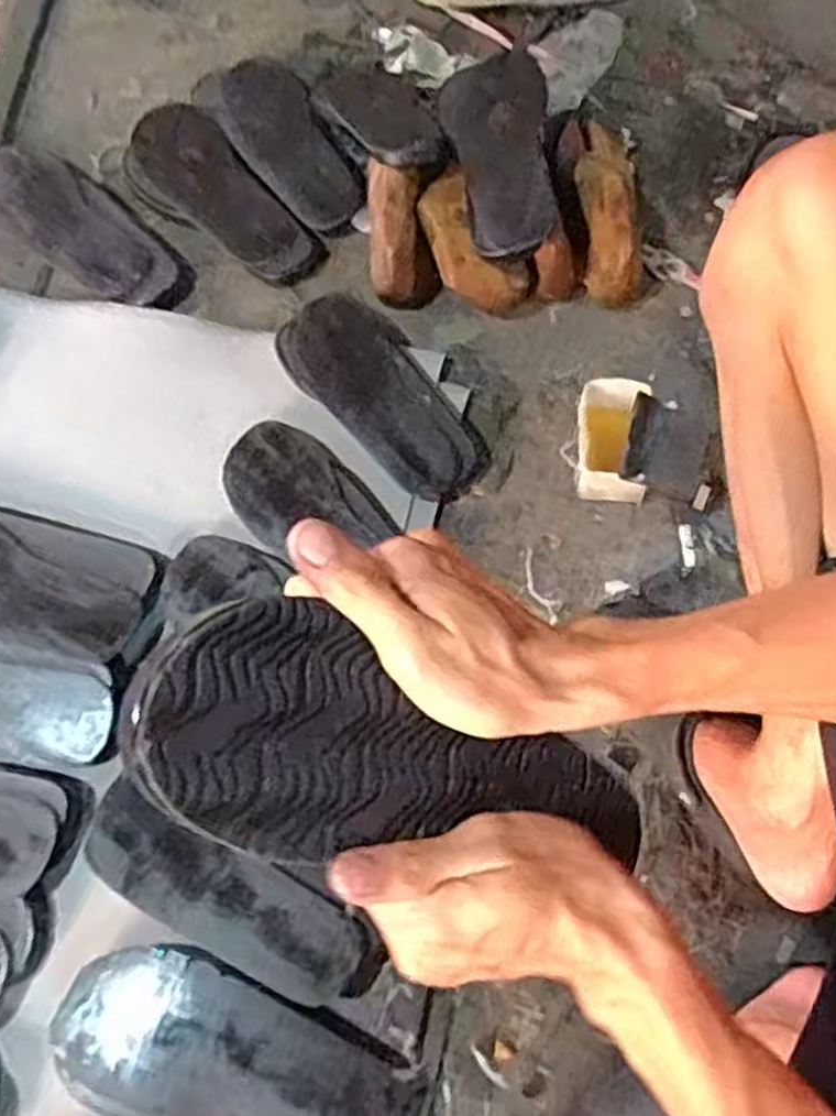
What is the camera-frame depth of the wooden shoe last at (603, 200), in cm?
88.8
